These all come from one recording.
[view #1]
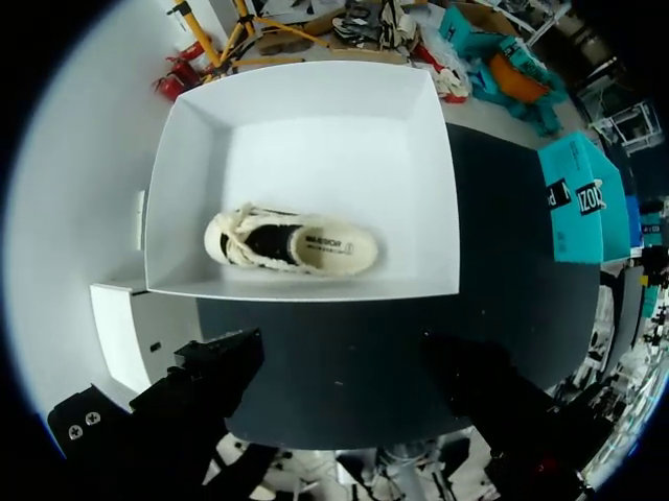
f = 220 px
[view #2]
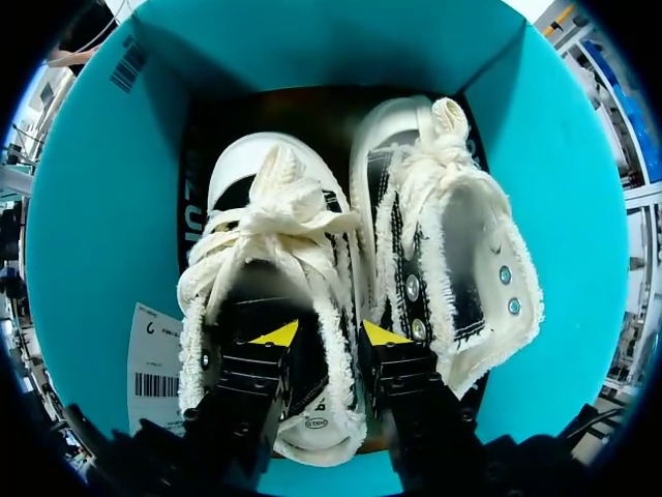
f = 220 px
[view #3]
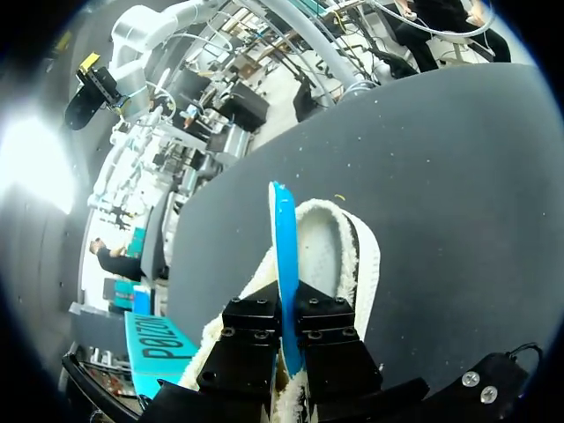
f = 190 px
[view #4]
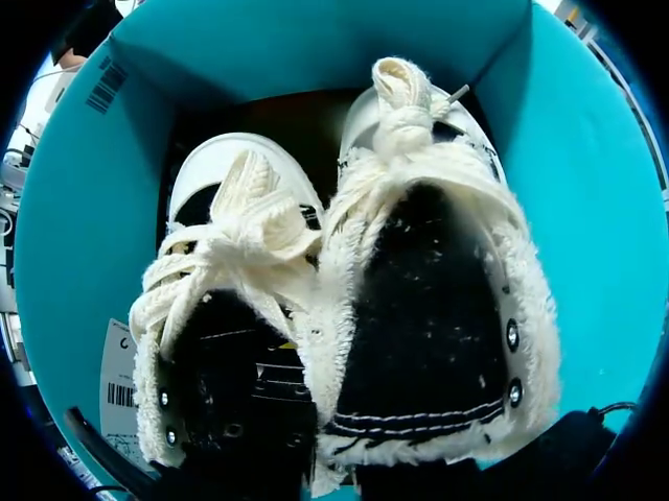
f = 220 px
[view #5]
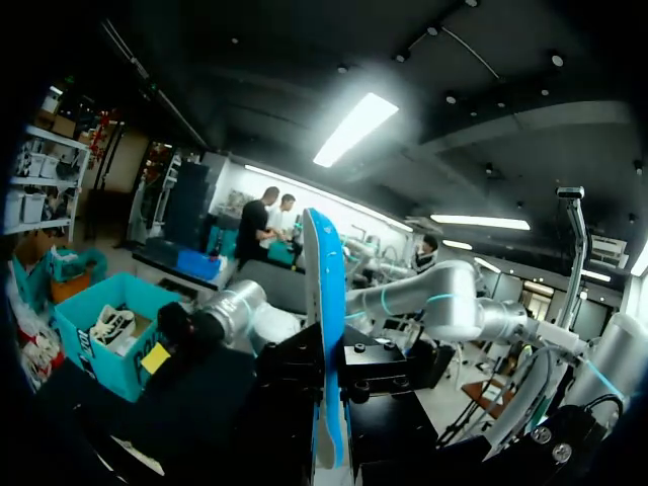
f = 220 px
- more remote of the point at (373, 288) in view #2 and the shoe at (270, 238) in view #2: point at (373, 288) in view #2
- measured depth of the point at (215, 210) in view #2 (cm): 11.2
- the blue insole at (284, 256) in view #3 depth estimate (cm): 9.4
